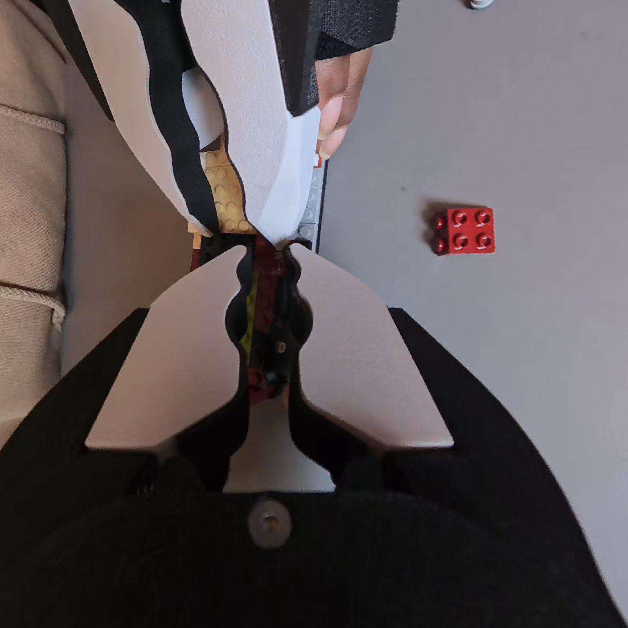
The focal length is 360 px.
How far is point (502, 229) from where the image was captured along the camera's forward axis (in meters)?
0.132

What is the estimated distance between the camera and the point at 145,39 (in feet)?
0.298

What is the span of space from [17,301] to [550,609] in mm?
268

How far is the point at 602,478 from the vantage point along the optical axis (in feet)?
0.419

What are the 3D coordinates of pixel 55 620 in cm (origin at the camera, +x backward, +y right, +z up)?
(-4.2, -3.0, -3.5)

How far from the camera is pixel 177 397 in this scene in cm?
7.1

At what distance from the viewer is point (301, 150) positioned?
0.323 feet

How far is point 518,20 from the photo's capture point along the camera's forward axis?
0.405 feet

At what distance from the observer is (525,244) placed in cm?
12.9

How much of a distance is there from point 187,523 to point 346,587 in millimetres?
22

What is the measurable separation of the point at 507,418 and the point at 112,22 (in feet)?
0.467

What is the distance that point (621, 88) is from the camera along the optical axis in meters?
0.115

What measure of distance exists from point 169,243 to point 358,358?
16.2cm

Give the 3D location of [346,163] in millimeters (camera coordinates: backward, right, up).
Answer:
(-153, 13, 67)

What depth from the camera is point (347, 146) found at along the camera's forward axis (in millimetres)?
152

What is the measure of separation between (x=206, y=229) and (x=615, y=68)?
0.147 metres

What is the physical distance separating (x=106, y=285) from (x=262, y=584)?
0.235 metres

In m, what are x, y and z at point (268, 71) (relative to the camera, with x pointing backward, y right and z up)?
(-0.082, -0.012, 0.061)
